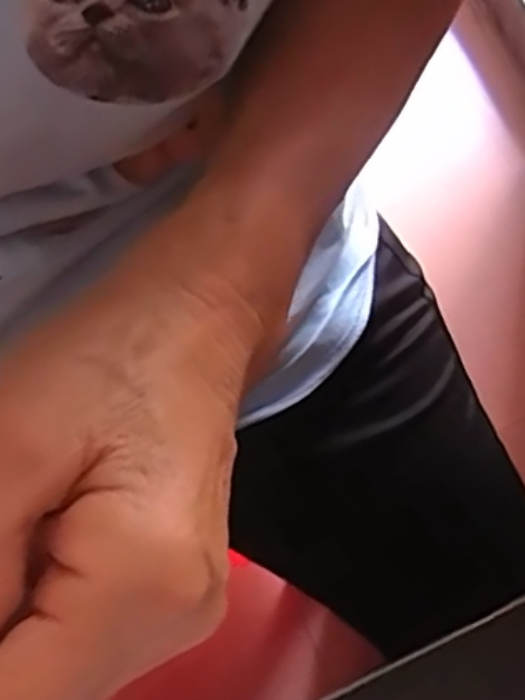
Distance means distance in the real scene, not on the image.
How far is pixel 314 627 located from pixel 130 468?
2.574 ft

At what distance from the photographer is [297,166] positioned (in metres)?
0.225

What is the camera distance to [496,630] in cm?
45.4

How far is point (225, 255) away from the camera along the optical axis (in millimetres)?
206

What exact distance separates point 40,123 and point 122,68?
2.7cm

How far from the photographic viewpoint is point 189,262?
0.203m

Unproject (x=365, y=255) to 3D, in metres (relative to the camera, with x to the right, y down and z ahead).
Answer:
(0.054, -0.049, 0.418)

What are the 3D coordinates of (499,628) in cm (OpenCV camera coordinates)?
(14.2, 16.6, 45.3)

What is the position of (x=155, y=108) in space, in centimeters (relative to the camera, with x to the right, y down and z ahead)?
(-2.9, -6.7, 23.1)

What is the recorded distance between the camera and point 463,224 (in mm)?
1237

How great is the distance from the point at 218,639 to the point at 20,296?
0.720 m

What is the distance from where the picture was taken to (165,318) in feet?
0.628

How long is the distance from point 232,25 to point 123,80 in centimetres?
3.2

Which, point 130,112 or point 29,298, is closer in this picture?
point 130,112

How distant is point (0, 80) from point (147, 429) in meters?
0.103

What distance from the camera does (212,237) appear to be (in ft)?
0.675

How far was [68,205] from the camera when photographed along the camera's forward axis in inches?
11.16

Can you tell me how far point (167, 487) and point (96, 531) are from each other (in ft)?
0.057

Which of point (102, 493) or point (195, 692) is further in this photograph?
point (195, 692)

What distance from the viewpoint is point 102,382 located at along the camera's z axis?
0.172 meters

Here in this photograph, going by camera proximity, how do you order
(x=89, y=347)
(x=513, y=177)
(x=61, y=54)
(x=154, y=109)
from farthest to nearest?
(x=513, y=177) > (x=154, y=109) > (x=61, y=54) > (x=89, y=347)

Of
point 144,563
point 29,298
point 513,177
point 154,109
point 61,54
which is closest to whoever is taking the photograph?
point 144,563

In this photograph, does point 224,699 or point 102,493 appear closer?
point 102,493
